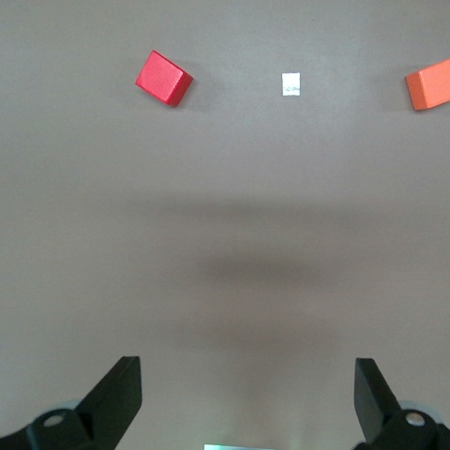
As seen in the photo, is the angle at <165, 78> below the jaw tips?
No.
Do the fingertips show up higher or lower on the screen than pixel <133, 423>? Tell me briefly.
The fingertips are higher in the image.
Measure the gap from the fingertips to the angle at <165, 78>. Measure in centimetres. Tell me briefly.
Approximately 41.4 cm.
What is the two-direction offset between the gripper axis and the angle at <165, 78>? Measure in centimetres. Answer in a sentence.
Move the gripper 12.7 cm to the left and 22.9 cm up.
